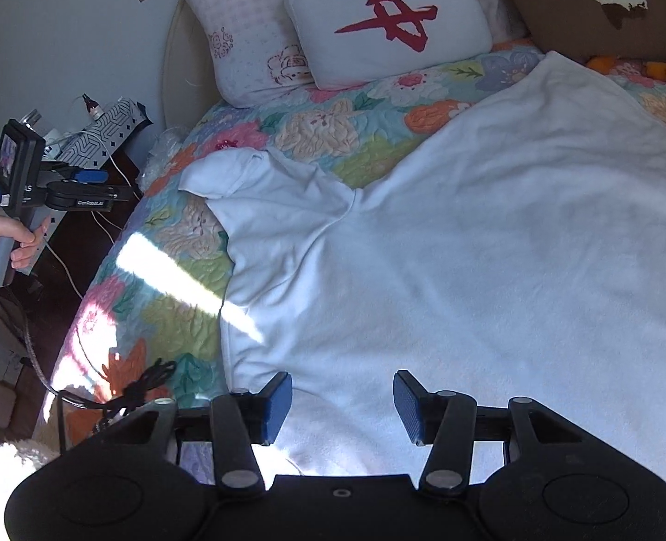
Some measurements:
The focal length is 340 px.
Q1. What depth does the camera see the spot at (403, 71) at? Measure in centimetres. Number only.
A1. 51.9

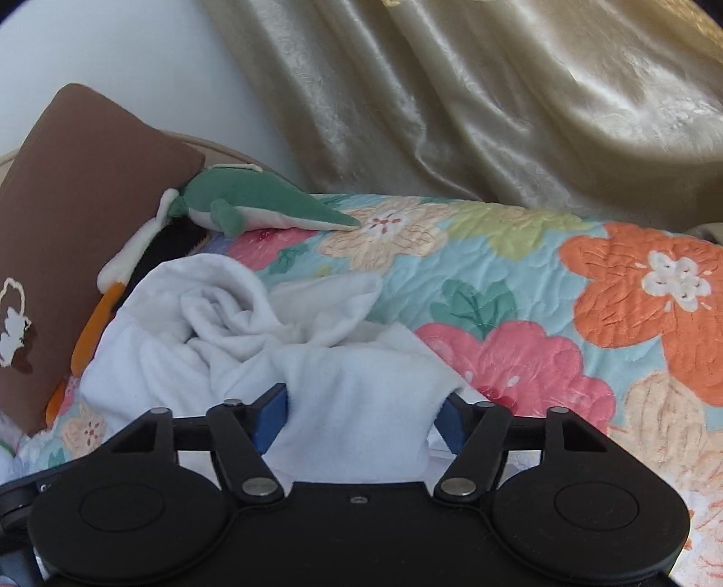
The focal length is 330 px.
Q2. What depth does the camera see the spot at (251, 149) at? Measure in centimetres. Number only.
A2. 81.6

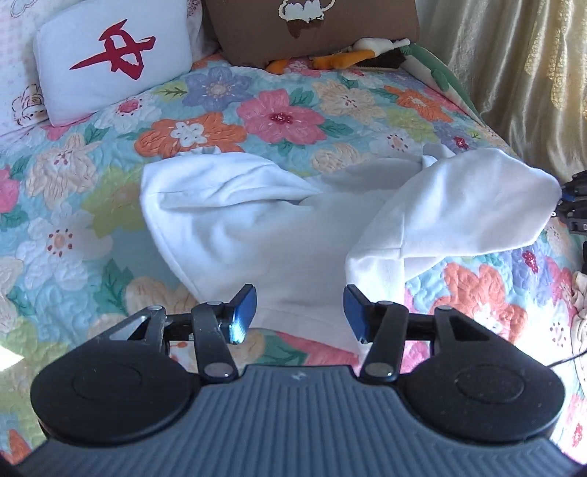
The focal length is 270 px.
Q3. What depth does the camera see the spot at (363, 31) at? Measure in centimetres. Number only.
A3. 59.3

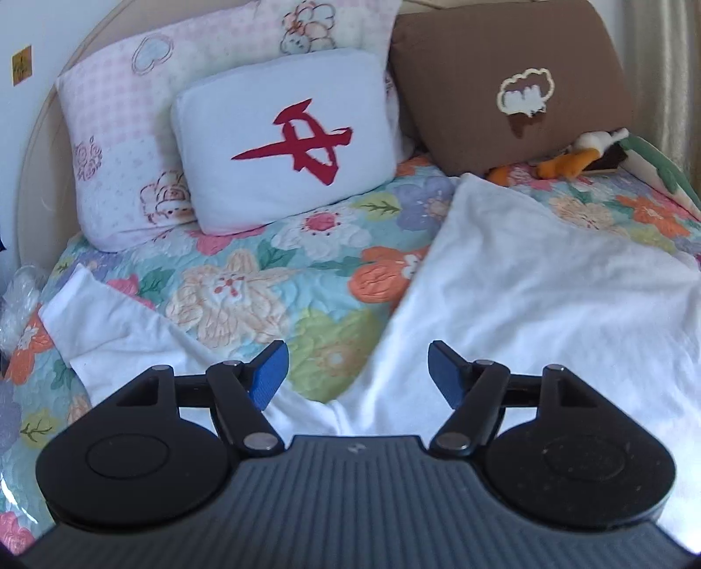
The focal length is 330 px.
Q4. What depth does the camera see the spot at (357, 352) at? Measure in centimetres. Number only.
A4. 30.9

